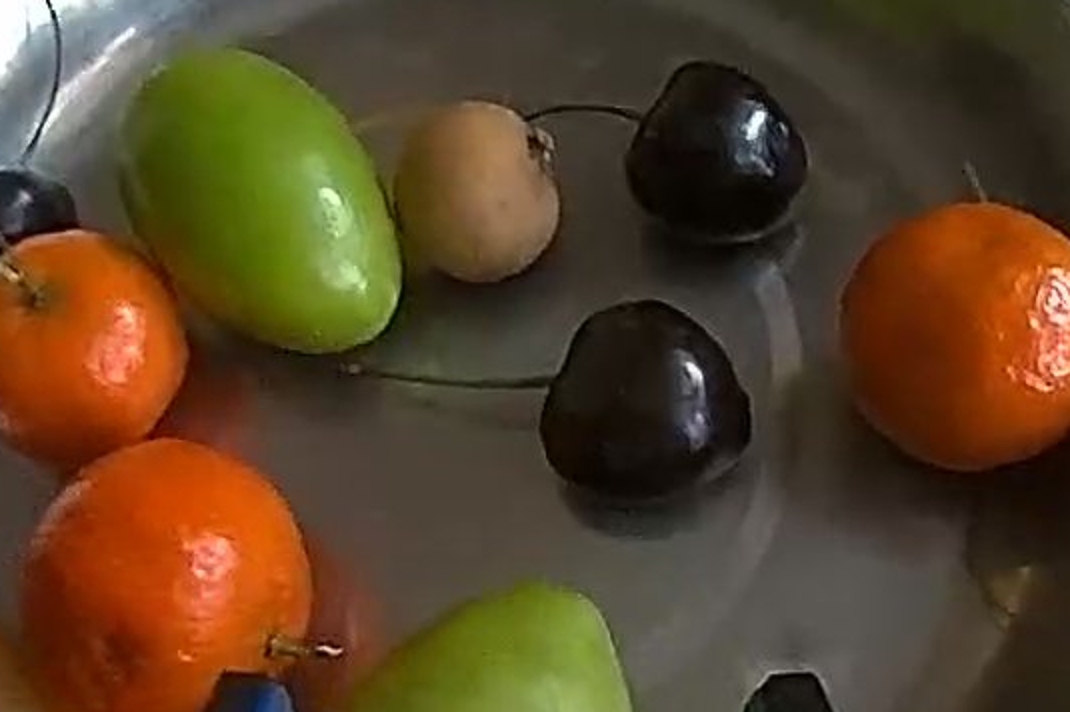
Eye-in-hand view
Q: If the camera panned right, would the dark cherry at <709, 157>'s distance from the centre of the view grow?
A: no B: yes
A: A
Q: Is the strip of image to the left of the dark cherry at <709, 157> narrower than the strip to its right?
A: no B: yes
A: A
